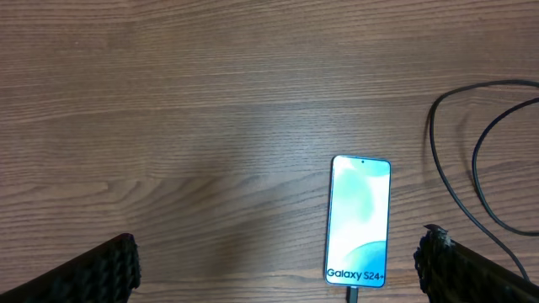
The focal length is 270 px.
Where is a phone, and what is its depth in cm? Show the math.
Pixel: (358, 217)
Opposite edges: (354, 286), (362, 158)
Span in pixels = √((362 - 354)² + (286 - 158)²) = 128 px
Real span ≈ 15.8 cm
Depth = focal length × real span / span in pixels = 270 × 15.8 / 128 = 33.3 cm
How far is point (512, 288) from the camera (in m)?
0.061
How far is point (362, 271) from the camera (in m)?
0.334
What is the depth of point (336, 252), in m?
0.336
